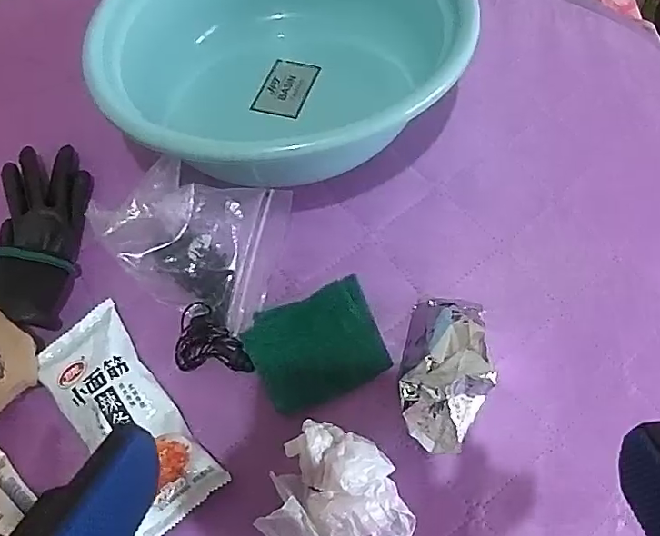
Operator: Find the distance between the teal plastic basin at (x=283, y=59) and the camera. Use centimeters. Round it. Answer in JSON.
Robot: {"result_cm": 44}
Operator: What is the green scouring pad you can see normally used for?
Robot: It is normally used for scrubbing dishes and other surfaces clean.
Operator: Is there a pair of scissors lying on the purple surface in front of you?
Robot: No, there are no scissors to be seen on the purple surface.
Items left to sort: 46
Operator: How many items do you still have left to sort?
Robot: 46 items
Operator: What is the true 3D distance from the teal plastic basin at (x=283, y=59) to the crumpled foil at (x=446, y=377), in centimeters? Round it. Answer in JSON.
Robot: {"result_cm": 30}
Operator: What's the depth of the crumpled foil at (x=446, y=377) in this frame, in centimeters? Round it. Answer in JSON.
Robot: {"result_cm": 27}
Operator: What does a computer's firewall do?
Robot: It monitors network traffic and blocks connections that its rules do not allow.
Operator: Estimate how far from the lens the green scouring cloth at (x=319, y=345) is. Use centimeters. Round it. Answer in JSON.
Robot: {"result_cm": 33}
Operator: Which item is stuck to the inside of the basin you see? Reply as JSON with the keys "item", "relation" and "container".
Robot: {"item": "label", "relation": "in", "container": "basin"}
